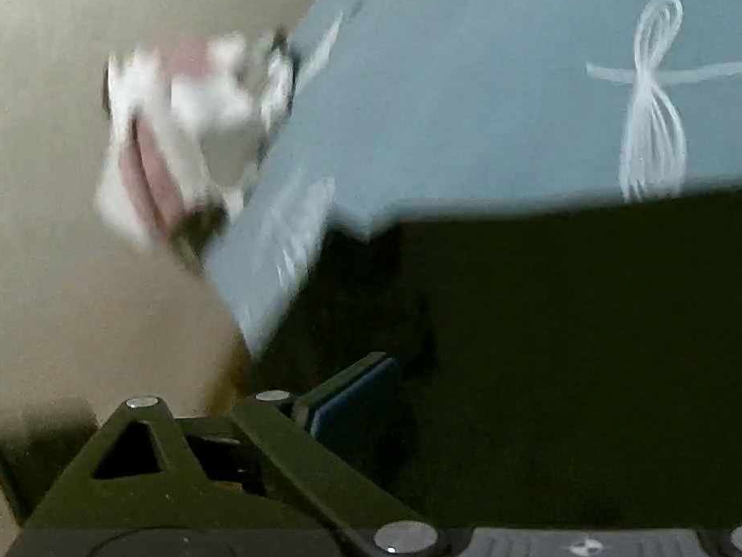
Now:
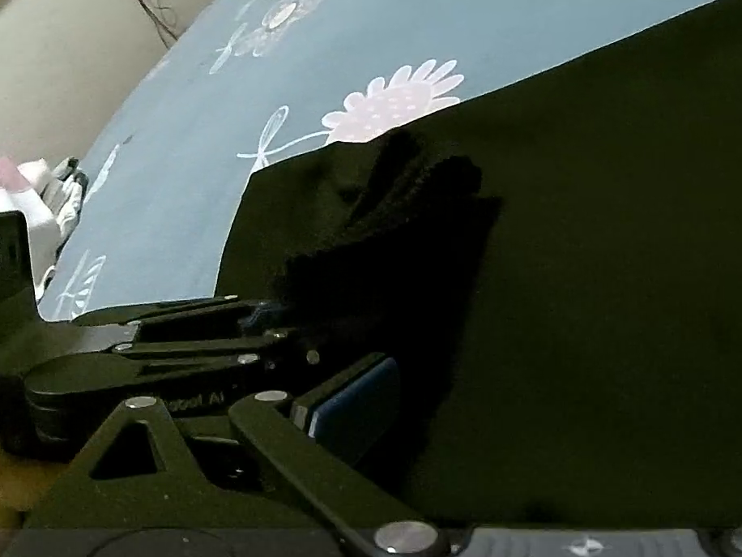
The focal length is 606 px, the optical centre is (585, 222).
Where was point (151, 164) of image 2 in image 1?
[401, 49]
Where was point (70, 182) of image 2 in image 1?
[278, 61]
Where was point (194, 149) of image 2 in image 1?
[480, 39]
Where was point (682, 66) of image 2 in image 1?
out of view
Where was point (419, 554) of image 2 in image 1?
on the gripper
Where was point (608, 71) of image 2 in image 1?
out of view
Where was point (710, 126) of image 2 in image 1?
out of view
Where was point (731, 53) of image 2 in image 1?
out of view
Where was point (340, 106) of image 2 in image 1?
out of view
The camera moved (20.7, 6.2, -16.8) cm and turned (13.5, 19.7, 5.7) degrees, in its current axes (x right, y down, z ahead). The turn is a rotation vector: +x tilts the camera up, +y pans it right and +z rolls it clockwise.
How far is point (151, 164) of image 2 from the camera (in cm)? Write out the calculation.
Match in image 1: (401, 49)
Lens distortion: too large to triangulate
Depth ≈ 66.3 cm
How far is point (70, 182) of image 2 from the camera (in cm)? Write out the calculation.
Match in image 1: (278, 61)
Lens distortion: too large to triangulate
Depth ≈ 78.9 cm
